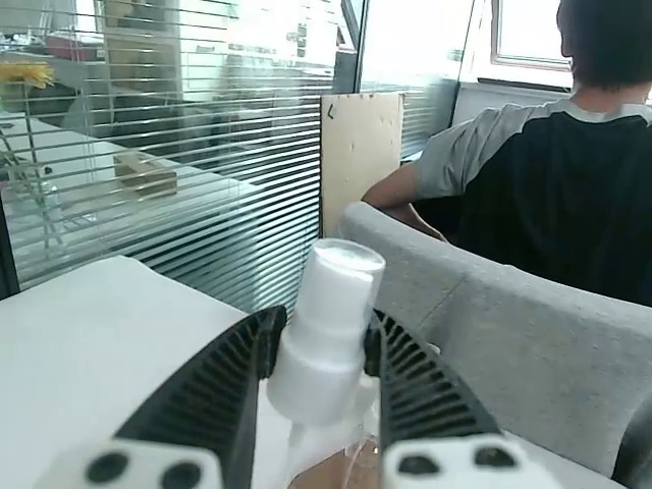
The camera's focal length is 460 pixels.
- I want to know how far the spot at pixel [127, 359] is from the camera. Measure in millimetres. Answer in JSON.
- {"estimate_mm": 540}
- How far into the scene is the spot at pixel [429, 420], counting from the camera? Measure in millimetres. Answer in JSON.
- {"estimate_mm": 87}
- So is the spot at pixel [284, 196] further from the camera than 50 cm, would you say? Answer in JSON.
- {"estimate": true}
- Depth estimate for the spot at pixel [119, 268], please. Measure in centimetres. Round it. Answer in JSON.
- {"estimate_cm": 72}
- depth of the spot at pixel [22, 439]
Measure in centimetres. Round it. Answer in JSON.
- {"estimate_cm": 43}
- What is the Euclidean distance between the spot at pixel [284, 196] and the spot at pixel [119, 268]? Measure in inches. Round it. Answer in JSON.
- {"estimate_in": 22}
